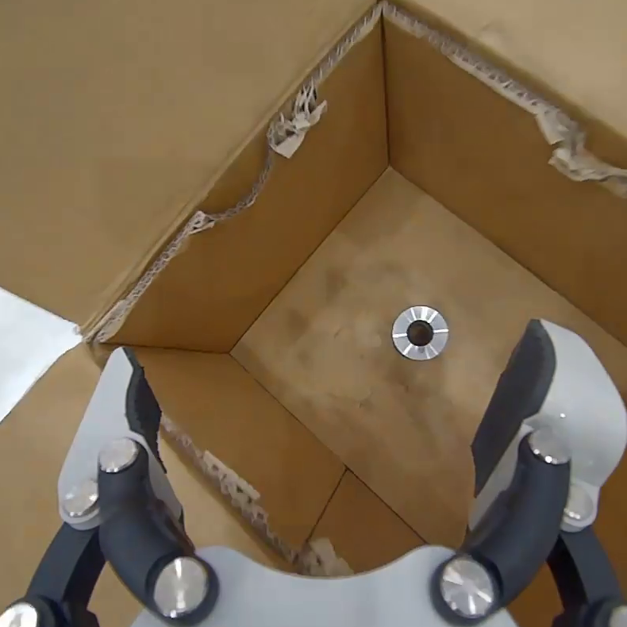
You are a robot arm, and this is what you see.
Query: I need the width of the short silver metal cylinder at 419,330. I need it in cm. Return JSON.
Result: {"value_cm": 4.6}
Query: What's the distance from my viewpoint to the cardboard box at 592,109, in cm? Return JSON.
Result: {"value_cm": 16.4}
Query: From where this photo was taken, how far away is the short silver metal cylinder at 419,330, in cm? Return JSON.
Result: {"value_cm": 31.6}
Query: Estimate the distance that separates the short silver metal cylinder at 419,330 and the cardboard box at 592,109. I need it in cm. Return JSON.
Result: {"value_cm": 19.5}
